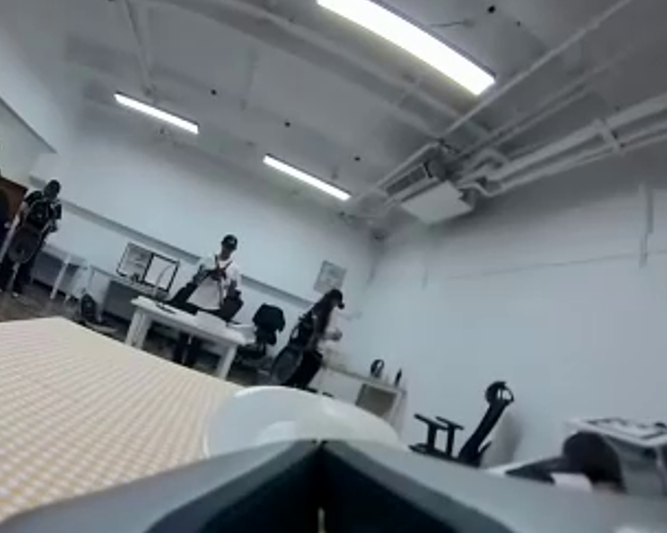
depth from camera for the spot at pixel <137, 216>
453 cm.
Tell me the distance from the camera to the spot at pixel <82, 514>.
6 cm.
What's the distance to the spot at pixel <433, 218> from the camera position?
418 cm.
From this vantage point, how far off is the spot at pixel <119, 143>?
450 cm.
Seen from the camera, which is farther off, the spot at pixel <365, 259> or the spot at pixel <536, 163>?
The spot at pixel <365, 259>.
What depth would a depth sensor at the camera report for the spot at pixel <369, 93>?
301 cm.
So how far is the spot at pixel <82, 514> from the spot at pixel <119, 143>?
590 cm.
